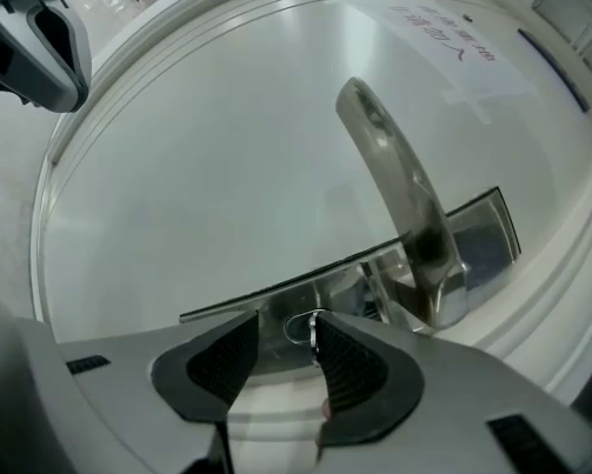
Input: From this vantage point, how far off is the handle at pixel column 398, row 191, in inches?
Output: 2.7 in
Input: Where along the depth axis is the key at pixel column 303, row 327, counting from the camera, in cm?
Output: 12.3 cm
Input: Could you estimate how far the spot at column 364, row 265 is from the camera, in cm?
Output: 12.0 cm
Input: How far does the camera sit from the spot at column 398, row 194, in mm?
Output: 69 mm
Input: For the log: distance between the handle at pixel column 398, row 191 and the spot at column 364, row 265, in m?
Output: 0.065 m
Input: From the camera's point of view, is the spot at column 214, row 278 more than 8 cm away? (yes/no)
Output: yes
